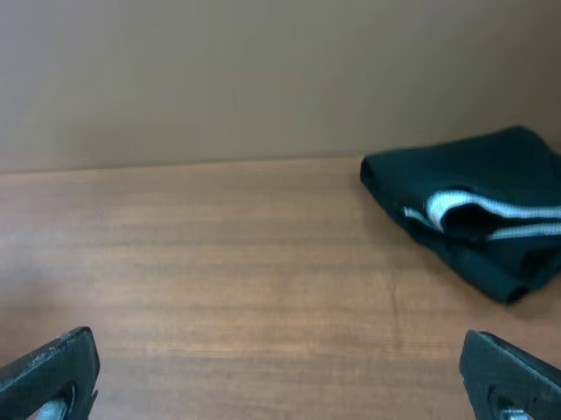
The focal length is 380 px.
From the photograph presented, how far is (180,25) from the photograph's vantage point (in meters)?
0.52

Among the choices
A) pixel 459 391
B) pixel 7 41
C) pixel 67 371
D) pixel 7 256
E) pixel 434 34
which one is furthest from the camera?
pixel 7 41

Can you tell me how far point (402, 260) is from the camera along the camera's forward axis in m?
0.39

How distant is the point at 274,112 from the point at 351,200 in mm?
192

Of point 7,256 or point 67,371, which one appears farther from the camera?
point 7,256

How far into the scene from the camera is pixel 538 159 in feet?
1.40

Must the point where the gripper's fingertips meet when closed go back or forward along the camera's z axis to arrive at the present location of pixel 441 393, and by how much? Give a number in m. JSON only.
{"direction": "forward", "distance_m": 0.170}

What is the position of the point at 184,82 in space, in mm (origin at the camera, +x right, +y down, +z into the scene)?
(-144, -192, 568)

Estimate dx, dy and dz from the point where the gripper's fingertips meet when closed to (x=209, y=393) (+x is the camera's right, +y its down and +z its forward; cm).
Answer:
(-5.4, 10.3, 18.8)

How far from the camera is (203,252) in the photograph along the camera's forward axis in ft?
1.42

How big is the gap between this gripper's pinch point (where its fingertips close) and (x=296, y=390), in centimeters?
20.8

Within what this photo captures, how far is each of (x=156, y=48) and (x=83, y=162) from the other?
0.830ft

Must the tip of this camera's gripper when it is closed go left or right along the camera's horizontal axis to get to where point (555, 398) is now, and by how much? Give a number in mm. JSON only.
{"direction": "right", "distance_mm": 46}

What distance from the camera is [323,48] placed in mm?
526

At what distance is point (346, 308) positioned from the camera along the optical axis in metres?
0.34

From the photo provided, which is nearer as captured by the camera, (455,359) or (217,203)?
(455,359)

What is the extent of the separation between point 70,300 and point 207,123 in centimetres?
33.2

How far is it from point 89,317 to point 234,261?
148 mm

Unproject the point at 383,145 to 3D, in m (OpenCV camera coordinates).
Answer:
(0.166, -0.104, 0.605)

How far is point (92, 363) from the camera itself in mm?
93

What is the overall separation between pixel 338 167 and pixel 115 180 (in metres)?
0.36

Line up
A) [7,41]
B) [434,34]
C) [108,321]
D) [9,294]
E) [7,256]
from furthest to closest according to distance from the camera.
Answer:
[7,41] → [434,34] → [7,256] → [9,294] → [108,321]

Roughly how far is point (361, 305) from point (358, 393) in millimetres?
87

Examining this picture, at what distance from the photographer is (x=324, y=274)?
382 mm

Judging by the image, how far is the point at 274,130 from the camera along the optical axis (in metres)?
0.60

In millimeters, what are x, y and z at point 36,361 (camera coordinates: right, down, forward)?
(-47, 29, 73)

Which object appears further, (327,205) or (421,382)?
(327,205)
